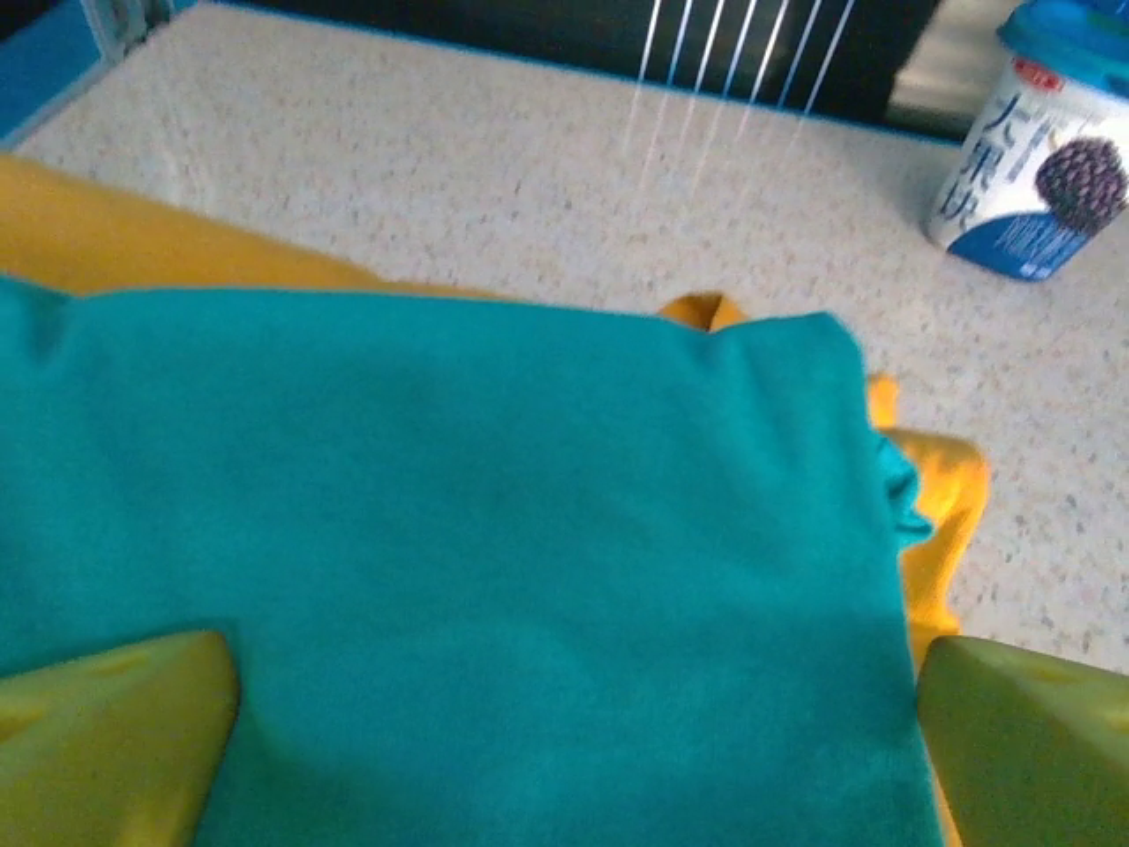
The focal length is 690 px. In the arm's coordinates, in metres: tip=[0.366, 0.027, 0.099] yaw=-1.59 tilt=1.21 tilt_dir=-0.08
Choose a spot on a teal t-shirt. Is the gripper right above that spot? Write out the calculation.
Teal t-shirt: at (459, 530)
Going straight down, the gripper lands at: (573, 674)
Offset right in the picture ≈ -0.018 m
Offset up in the picture ≈ 0.017 m
Picture right, in the arm's axes = (cos(yaw), sin(yaw)) = (cos(-1.59), sin(-1.59)) = (-0.019, -1.000)
Picture up, in the arm's axes = (-sin(yaw), cos(yaw)) = (1.000, -0.019)
Move = offset right × picture right + offset up × picture up = -0.018 × (-0.019, -1.000) + 0.017 × (1.000, -0.019) = (0.017, 0.018) m
New position = tip + move = (0.366, 0.027) + (0.017, 0.018) = (0.383, 0.045) m
Length of the move = √(0.017² + 0.018²) = 0.025 m
Lined up (within 0.02 m)? 0.025 ≥ 0.02, so no
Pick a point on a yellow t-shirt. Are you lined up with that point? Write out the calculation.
Yellow t-shirt: at (104, 237)
Going straight down, the gripper lands at: (573, 674)
Offset right in the picture ≈ -0.088 m
Offset up in the picture ≈ 0.069 m
Picture right, in the arm's axes = (cos(yaw), sin(yaw)) = (cos(-1.59), sin(-1.59)) = (-0.019, -1.000)
Picture up, in the arm's axes = (-sin(yaw), cos(yaw)) = (1.000, -0.019)
Move = offset right × picture right + offset up × picture up = -0.088 × (-0.019, -1.000) + 0.069 × (1.000, -0.019) = (0.071, 0.087) m
New position = tip + move = (0.366, 0.027) + (0.071, 0.087) = (0.437, 0.114) m
Length of the move = √(0.071² + 0.087²) = 0.112 m
Lined up (within 0.02 m)? 0.112 ≥ 0.02, so no
